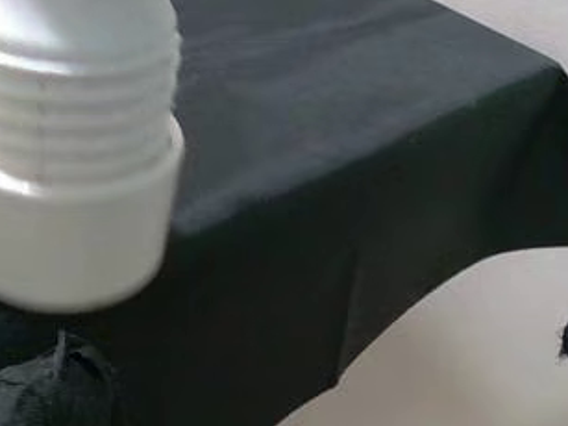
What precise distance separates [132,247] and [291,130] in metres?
0.115

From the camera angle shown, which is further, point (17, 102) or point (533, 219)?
point (533, 219)

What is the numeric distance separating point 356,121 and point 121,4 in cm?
15.8

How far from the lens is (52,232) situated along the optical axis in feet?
0.548

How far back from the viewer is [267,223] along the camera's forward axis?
0.242m

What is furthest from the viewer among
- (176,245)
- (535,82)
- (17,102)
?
(535,82)

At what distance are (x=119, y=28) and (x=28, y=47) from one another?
0.71 inches

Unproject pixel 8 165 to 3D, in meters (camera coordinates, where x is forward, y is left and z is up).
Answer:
(0.162, 0.059, 0.010)

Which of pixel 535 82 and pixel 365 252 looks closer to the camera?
pixel 365 252

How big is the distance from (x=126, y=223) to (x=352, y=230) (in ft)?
0.431

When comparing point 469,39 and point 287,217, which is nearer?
point 287,217

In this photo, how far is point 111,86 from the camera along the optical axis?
0.157 m

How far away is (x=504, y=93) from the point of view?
370mm

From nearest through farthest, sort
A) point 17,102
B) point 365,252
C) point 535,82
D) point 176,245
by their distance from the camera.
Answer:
point 17,102 < point 176,245 < point 365,252 < point 535,82

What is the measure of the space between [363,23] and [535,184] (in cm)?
13.5

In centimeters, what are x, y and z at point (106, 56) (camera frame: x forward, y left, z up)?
(15.4, 3.6, 3.1)

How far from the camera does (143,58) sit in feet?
0.524

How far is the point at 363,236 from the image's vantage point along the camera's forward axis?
0.297m

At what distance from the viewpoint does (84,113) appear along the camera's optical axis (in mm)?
157

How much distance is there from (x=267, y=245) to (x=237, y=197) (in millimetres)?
21

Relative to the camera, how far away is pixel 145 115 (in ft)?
0.545

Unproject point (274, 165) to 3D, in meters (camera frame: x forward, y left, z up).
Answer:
(0.256, 0.003, 0.015)

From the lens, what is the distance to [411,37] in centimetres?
39.3
